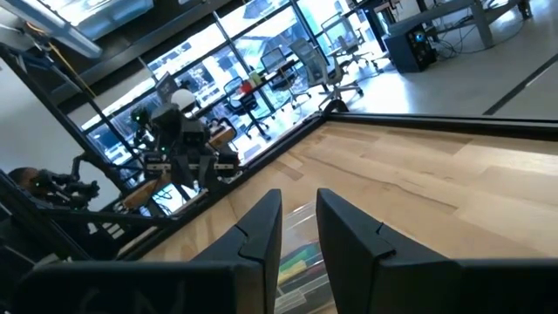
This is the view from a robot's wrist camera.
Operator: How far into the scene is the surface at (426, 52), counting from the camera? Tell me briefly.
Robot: Roughly 3.15 meters.
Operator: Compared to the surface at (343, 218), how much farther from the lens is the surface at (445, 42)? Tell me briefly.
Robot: Just about 3.09 meters.
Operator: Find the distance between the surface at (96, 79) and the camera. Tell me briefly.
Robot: Close to 3.32 meters.
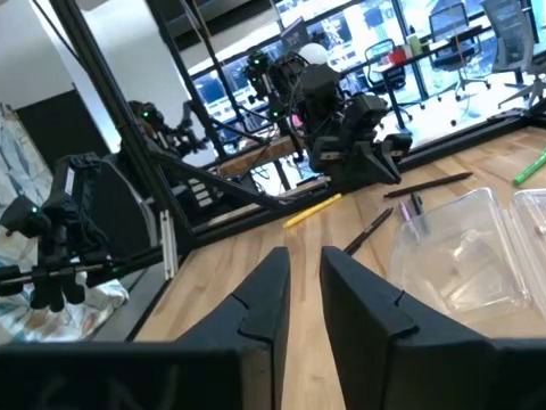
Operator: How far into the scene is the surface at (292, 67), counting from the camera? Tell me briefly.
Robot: Roughly 0.75 meters.
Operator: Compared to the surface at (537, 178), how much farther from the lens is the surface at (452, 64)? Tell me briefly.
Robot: Just about 2.97 meters.
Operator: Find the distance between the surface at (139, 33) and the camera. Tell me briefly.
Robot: Close to 2.35 meters.
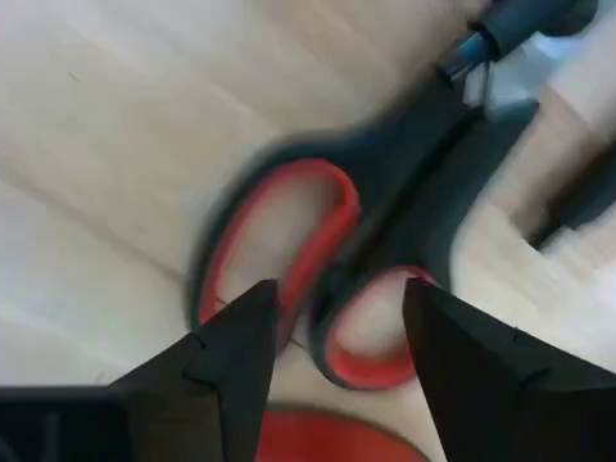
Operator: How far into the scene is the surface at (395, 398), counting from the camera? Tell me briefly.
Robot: Roughly 0.12 meters.
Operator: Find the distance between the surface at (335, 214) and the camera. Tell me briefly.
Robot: Close to 0.10 meters.
